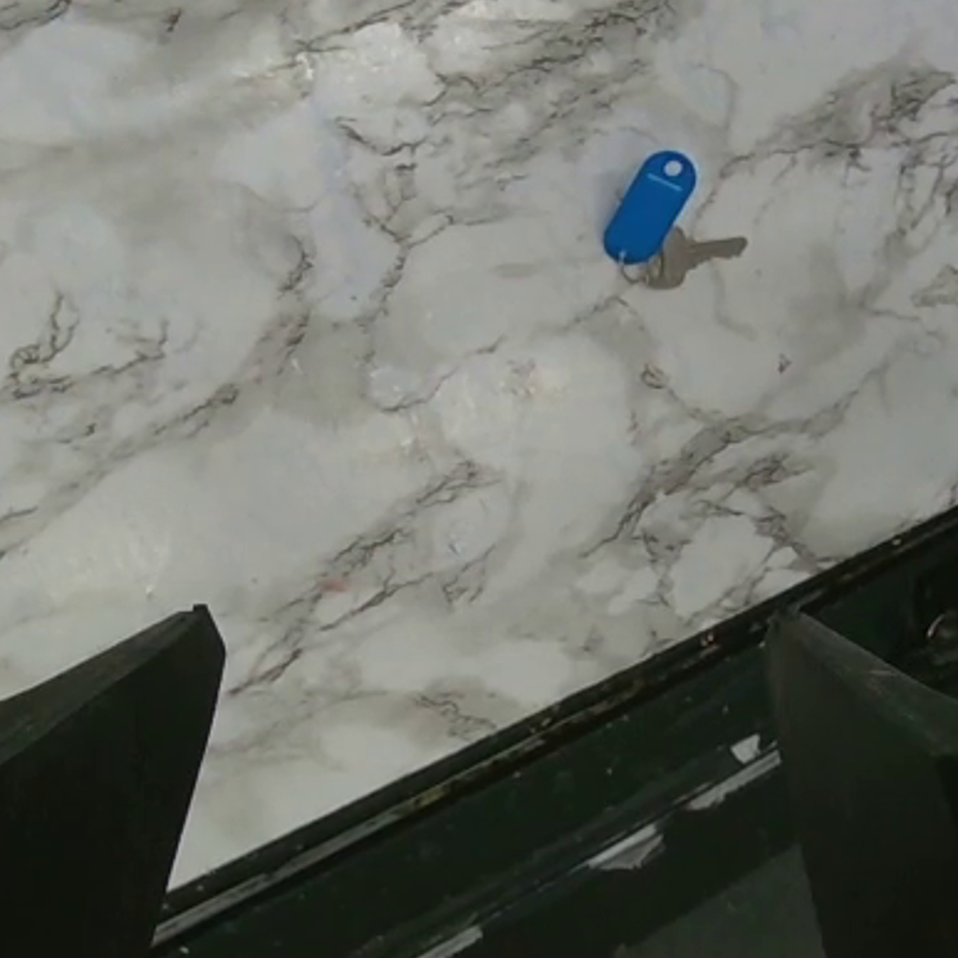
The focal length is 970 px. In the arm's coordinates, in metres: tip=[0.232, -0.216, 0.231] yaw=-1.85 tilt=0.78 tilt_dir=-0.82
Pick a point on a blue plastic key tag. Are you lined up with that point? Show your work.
Blue plastic key tag: pixel (664, 181)
Going straight down, the gripper lands at: (232, 444)
Error right in the picture ≈ 0.157 m
Error up in the picture ≈ 0.092 m
Picture right, in the arm's axes = (cos(yaw), sin(yaw)) = (cos(-1.85), sin(-1.85)) = (-0.276, -0.961)
Picture up, in the arm's axes = (-sin(yaw), cos(yaw)) = (0.961, -0.276)
Move = error right · picture right + error up · picture up = 0.157 · (-0.276, -0.961) + 0.092 · (0.961, -0.276) = (0.045, -0.176) m
Target = tip + move = (0.232, -0.216) + (0.045, -0.176) = (0.277, -0.392) m
Length of the move = √(0.045² + (-0.176)²) = 0.182 m
Lined up (within 0.02 m)? 0.182 ≥ 0.02, so no
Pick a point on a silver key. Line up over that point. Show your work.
Silver key: pixel (681, 256)
Going straight down, the gripper lands at: (232, 444)
Error right in the picture ≈ 0.184 m
Error up in the picture ≈ 0.066 m
Picture right, in the arm's axes = (cos(yaw), sin(yaw)) = (cos(-1.85), sin(-1.85)) = (-0.276, -0.961)
Picture up, in the arm's axes = (-sin(yaw), cos(yaw)) = (0.961, -0.276)
Move = error right · picture right + error up · picture up = 0.184 · (-0.276, -0.961) + 0.066 · (0.961, -0.276) = (0.013, -0.195) m
Target = tip + move = (0.232, -0.216) + (0.013, -0.195) = (0.245, -0.411) m
Length of the move = √(0.013² + (-0.195)²) = 0.195 m
Already lined up (within 0.02 m)? 0.195 ≥ 0.02, so no
